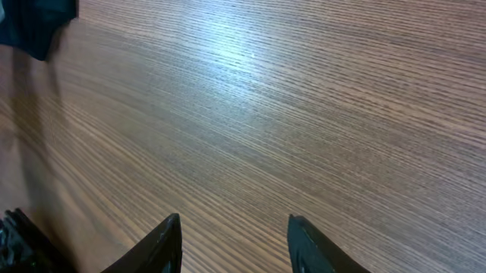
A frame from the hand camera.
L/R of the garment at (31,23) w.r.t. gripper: Left
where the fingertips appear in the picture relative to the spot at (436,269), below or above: Above
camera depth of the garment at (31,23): 0.355 m
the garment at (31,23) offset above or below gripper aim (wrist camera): 0.073 m up
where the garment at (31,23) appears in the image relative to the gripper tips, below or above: Above
